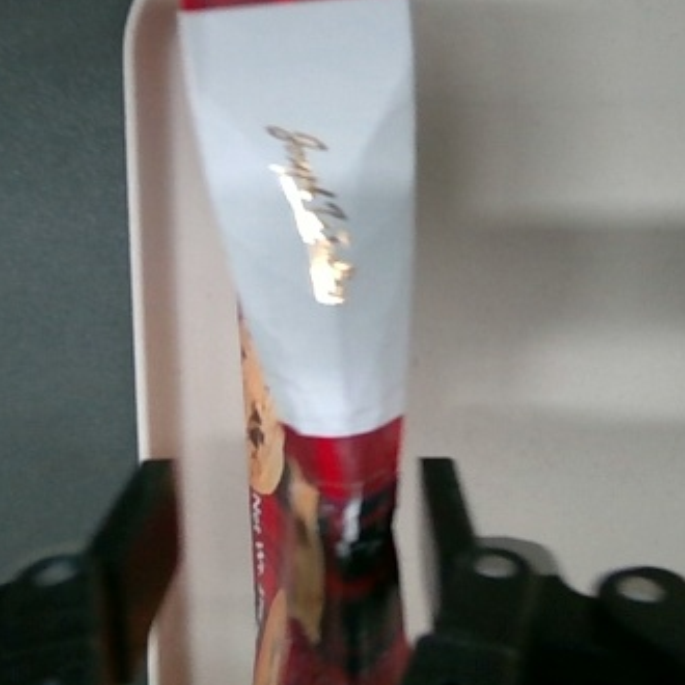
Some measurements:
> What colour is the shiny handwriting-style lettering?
Gold
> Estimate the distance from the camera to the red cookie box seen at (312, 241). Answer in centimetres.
Approximately 13.0 cm.
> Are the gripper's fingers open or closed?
The gripper's fingers are open.
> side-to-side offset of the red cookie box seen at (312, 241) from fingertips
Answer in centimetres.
Around 0.6 cm to the right.
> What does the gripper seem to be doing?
It seems to be getting ready to grasp the package lying between its fingers.
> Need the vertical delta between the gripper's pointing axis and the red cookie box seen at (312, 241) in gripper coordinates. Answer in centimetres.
Moving 5.5 cm up aligns it.
